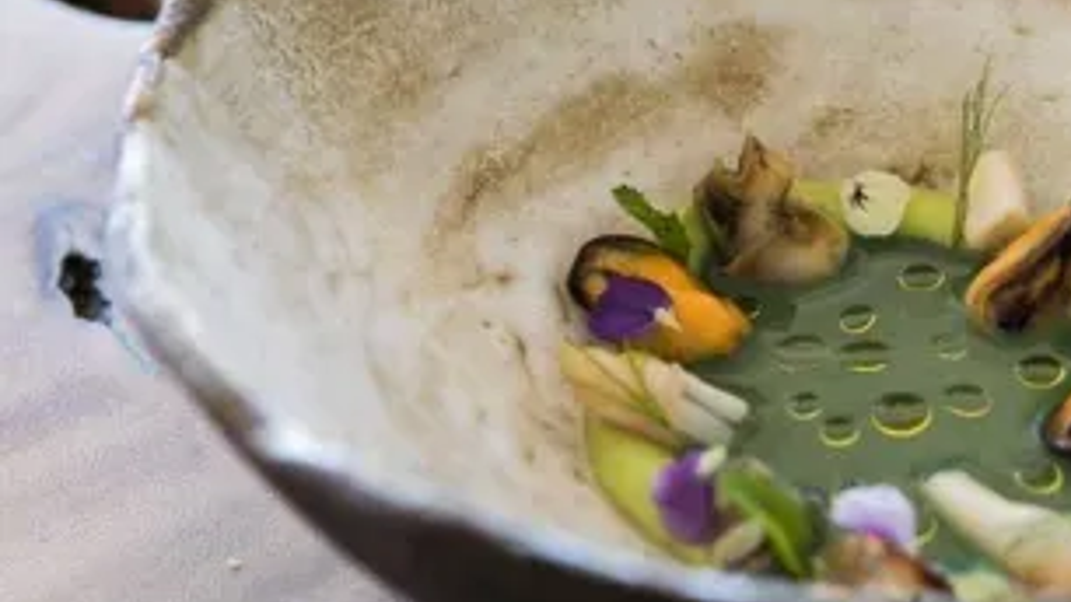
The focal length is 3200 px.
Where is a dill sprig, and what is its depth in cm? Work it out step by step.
Location: (974, 145)
Endpoints: (953, 243), (988, 61)
Apparent span = sqrt((988 - 953)^2 + (243 - 61)^2) = 185 px
Real span: about 3.0 cm
Depth = focal length * real span / apparent span = 3200 * 3.0 / 185 = 51.9 cm
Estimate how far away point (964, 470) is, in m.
0.45
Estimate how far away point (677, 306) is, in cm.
47.1
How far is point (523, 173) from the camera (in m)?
0.49
